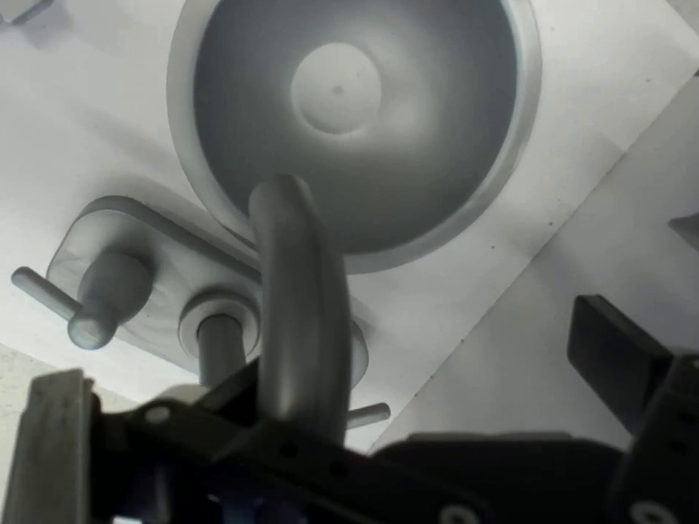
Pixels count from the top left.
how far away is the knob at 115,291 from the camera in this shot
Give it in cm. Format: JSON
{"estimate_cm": 22.1}
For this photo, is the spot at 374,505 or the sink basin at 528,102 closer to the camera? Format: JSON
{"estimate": "spot at 374,505"}
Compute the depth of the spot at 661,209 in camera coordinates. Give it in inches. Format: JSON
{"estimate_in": 9.1}
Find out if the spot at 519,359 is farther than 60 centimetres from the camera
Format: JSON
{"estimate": false}
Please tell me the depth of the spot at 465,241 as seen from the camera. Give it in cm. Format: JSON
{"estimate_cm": 28.7}
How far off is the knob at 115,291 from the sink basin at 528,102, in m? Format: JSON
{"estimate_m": 0.205}
